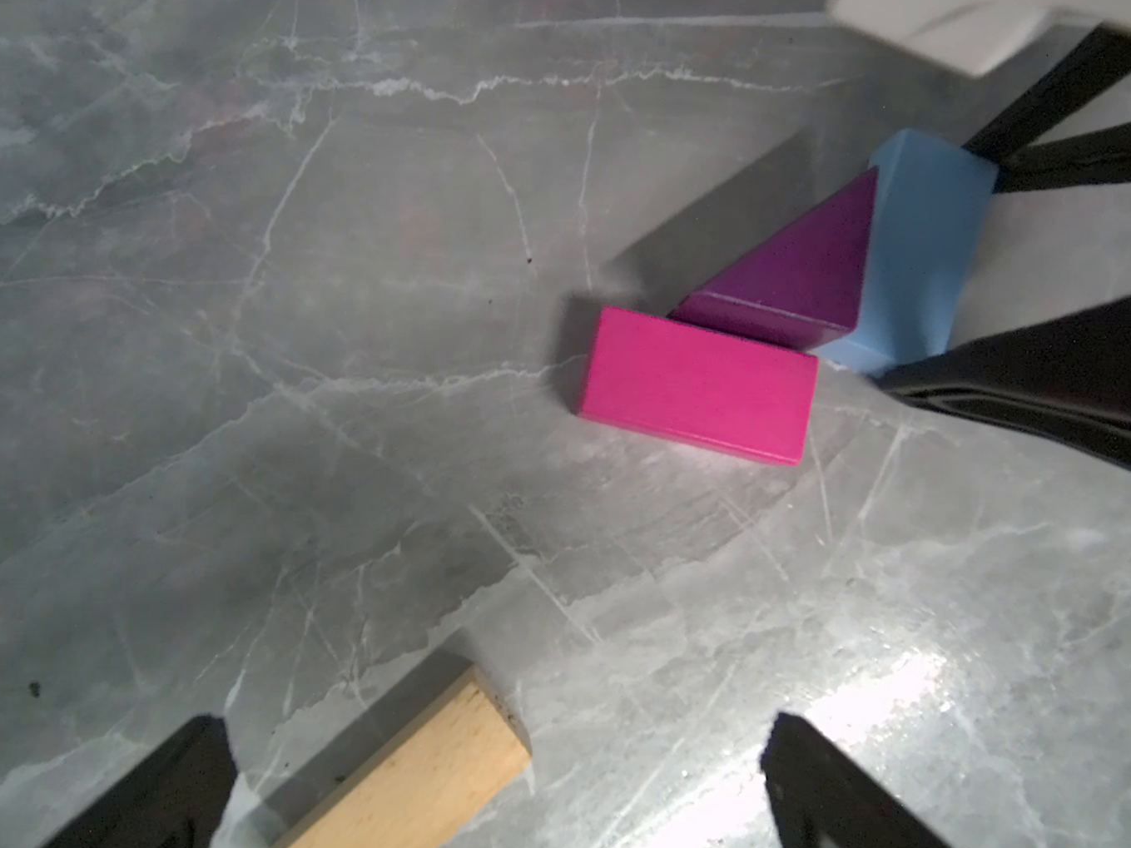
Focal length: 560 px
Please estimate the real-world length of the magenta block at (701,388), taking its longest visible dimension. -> My estimate is 61 mm.
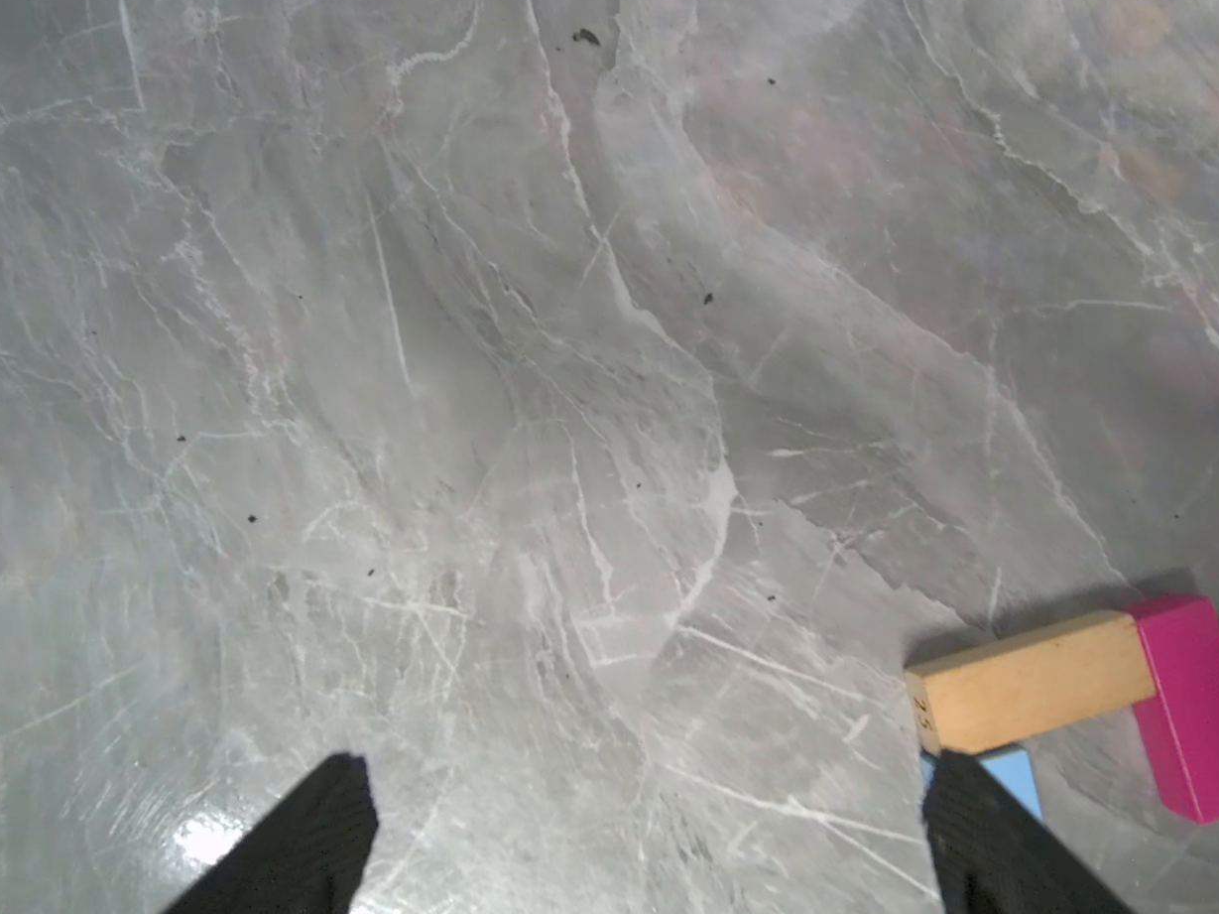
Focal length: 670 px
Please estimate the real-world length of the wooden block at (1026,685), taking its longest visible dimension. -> My estimate is 77 mm.
